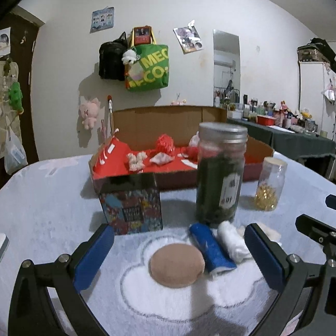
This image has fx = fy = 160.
the patterned black box seen at column 132, row 204 range from camera:
17.0cm.
the cardboard box seen at column 168, row 116 vs the round tan puff seen at column 177, row 265 depth delta:
34.4cm.
the blue roll seen at column 212, row 248 depth (from camera):
14.1cm.
the white roll seen at column 232, row 241 camera depth:
13.5cm.
foreground pick, pixel column 175, row 113 vs pixel column 221, row 100:
Pixel column 175, row 113.
distant one of pixel column 61, row 96, pixel column 271, row 249:
Pixel column 61, row 96.
farther item, pixel column 282, row 167 vs pixel column 141, row 283:
Pixel column 282, row 167.
